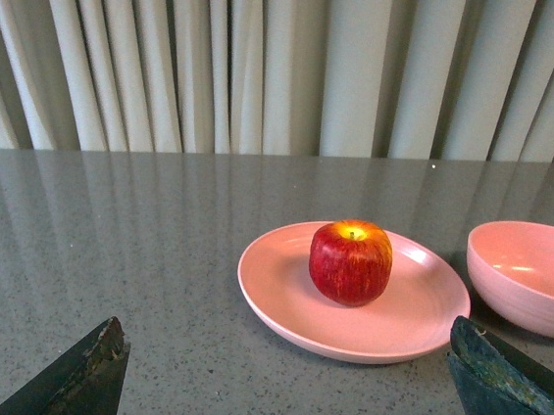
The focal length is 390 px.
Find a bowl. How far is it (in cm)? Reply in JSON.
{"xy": [510, 295], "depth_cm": 28.9}
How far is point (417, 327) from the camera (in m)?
0.31
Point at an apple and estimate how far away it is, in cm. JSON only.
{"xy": [352, 260], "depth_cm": 30.1}
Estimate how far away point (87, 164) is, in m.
0.66
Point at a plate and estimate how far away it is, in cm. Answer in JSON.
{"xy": [275, 304], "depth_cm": 33.7}
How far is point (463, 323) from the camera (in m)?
0.09
